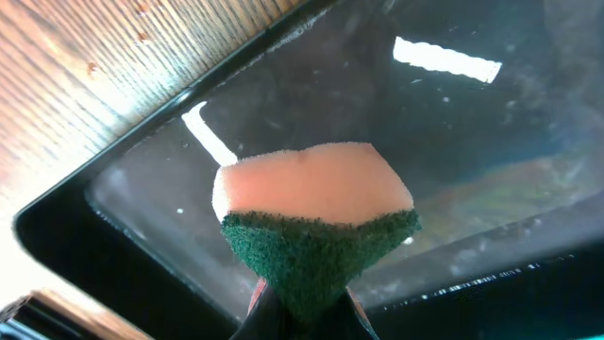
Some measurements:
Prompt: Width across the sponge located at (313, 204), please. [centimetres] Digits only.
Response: 4.2

